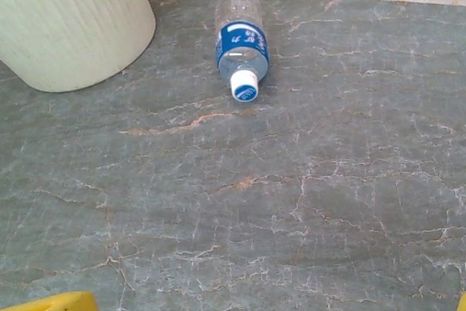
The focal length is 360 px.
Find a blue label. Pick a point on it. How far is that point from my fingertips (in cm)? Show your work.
Where the fingertips would meet: at (277, 307), depth ≈ 9.3 cm
Blue label: at (240, 33), depth ≈ 41.2 cm
Ahead = object depth - fingertip depth = 41.2 - 9.3 = 31.9 cm
Right of the fingertips ≈ -4.1 cm
Down from the fingertips ≈ -19.5 cm
Total distance = √(ahead² + right² + down²) = √(31.9² + (-4.1)² + (-19.5)²) = 37.6 cm
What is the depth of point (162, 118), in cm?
44.7
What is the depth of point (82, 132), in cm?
45.6
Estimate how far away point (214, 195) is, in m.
0.373
